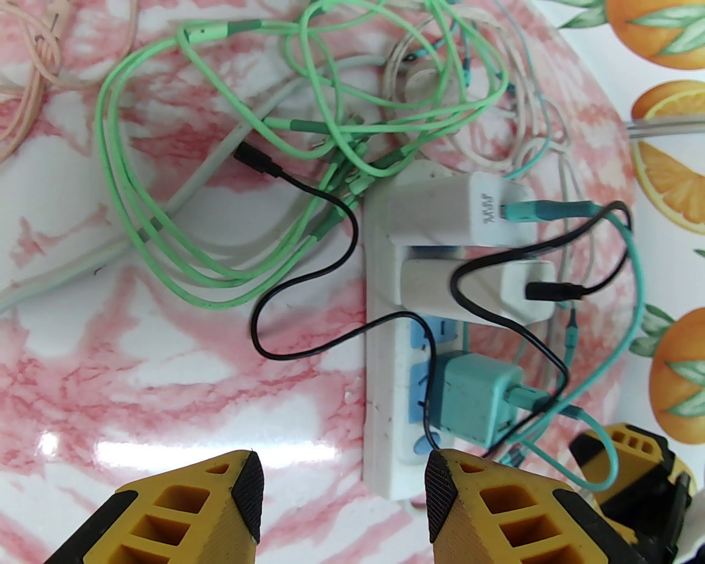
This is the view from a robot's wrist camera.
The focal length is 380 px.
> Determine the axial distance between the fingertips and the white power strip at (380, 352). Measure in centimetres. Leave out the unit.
8.9
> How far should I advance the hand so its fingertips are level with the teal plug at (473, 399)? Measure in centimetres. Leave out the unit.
5.4
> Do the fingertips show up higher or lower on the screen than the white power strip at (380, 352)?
Lower.
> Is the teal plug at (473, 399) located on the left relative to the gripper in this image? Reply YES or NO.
NO.
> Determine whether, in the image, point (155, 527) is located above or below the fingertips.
Below.
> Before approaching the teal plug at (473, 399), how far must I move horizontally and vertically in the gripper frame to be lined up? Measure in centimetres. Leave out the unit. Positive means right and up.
(6.8, -3.8)
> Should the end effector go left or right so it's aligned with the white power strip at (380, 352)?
right
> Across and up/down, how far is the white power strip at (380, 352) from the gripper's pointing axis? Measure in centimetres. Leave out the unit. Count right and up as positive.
(2.8, -3.4)
